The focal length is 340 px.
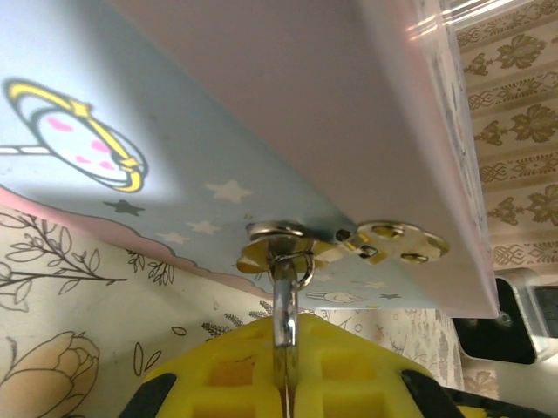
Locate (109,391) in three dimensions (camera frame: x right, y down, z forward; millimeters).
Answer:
(-39, 41, 75)

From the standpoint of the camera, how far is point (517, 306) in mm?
157

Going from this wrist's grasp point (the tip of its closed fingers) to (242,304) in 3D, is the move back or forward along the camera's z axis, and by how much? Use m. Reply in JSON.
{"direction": "forward", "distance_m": 0.024}

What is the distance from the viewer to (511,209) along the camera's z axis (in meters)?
0.552

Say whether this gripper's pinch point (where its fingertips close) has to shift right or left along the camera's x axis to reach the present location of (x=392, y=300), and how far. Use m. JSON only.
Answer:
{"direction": "right", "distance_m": 0.037}

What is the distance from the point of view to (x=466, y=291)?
0.104m

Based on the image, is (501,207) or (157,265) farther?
(501,207)

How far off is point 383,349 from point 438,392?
0.016 metres

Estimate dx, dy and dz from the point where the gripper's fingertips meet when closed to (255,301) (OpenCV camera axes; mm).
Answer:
(-12, -1, 29)

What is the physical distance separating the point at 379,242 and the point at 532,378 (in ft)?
0.489

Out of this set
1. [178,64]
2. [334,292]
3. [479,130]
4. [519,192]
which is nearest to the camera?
[178,64]

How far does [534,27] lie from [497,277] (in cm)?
64.7

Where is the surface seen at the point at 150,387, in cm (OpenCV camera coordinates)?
(-2.4, 3.2, 6.0)

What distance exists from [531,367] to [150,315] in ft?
0.564

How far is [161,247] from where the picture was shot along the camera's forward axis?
81 millimetres

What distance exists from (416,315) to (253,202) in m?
0.306

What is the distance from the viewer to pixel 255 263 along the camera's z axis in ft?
0.257

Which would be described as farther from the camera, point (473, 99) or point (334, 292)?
point (473, 99)

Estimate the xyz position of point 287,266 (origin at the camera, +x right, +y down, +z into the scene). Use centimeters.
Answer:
(0.1, 1.2, 7.2)

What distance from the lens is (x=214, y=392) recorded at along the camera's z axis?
59 mm

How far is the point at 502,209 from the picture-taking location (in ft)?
1.833

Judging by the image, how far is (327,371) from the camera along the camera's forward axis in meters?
0.073

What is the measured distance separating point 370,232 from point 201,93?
0.139ft

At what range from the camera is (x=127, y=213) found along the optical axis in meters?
0.065

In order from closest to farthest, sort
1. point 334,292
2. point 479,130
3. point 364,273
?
point 364,273
point 334,292
point 479,130

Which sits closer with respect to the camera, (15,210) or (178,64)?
(178,64)

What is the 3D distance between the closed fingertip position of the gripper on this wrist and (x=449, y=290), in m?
0.052
